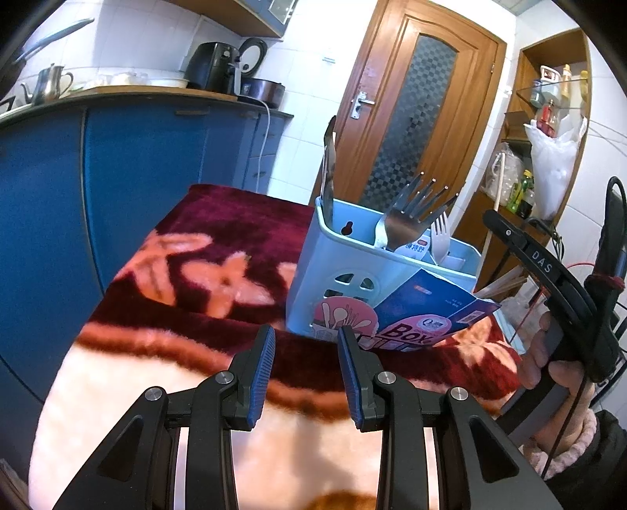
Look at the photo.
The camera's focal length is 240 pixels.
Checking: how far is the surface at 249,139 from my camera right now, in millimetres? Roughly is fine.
Seen from the camera, the surface at 249,139 lies at a depth of 993 mm.
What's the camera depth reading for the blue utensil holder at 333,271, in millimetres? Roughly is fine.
The blue utensil holder at 333,271 sits 170 mm from the camera.
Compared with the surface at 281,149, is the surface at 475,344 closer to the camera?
yes
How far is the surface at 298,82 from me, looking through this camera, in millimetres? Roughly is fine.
From the viewpoint of this photo, the surface at 298,82 is 1152 mm away.
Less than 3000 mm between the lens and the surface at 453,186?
yes
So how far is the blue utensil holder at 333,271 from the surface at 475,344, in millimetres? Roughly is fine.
Going straight from the blue utensil holder at 333,271 to the surface at 475,344 covers 291 mm.
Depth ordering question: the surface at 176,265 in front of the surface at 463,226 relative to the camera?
yes
